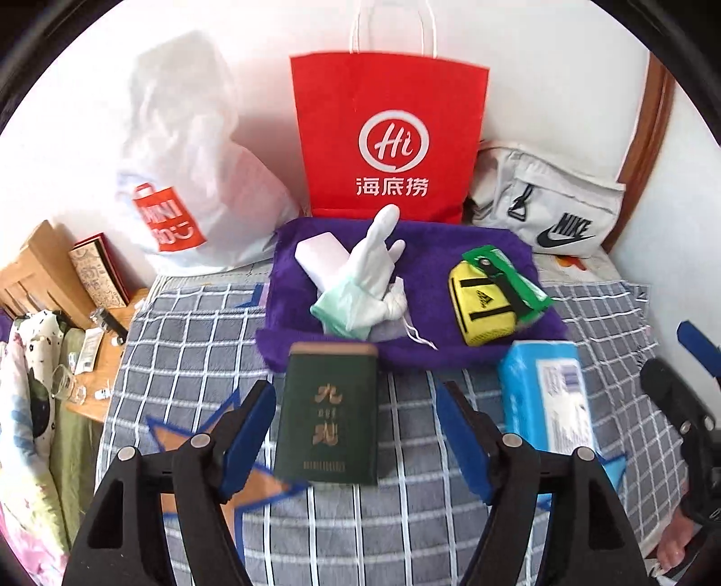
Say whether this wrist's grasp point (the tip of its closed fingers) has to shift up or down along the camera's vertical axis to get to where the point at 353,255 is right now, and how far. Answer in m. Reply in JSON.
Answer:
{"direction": "up", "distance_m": 0.092}

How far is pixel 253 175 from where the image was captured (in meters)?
0.286

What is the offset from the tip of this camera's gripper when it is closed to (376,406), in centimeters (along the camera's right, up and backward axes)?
(1.6, -3.9, -8.1)

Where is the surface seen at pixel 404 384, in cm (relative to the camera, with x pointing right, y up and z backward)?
(5.0, -7.4, -27.8)

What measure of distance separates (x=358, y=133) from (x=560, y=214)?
33.2 centimetres

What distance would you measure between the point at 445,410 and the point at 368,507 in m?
0.174

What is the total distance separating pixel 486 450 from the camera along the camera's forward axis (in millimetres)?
70

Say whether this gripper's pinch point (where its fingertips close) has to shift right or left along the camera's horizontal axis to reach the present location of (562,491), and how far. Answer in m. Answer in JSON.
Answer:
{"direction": "right", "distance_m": 0.065}

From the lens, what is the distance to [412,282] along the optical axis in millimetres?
352

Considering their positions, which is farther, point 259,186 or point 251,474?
point 259,186

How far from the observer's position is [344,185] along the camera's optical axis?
0.339 m

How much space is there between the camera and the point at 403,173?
0.322 metres

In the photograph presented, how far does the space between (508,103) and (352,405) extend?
0.510 m

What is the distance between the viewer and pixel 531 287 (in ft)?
0.945

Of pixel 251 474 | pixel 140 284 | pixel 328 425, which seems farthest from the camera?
pixel 140 284

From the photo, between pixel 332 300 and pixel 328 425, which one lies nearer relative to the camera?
pixel 328 425

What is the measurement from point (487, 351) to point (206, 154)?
0.347m

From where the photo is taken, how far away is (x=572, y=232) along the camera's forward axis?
0.350m

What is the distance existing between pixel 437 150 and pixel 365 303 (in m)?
0.213

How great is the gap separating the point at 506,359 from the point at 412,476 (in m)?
0.152

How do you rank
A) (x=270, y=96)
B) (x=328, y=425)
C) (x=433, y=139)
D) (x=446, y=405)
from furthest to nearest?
(x=270, y=96), (x=433, y=139), (x=328, y=425), (x=446, y=405)

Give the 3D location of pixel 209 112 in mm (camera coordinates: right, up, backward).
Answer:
(-141, 193, -186)

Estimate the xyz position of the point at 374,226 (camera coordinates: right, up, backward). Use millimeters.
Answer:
(18, 87, -267)

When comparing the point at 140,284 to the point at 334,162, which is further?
the point at 140,284

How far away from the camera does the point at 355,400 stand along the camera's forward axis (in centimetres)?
21.0

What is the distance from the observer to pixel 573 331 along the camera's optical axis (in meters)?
0.307

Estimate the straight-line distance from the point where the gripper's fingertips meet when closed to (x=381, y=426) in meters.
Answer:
0.147
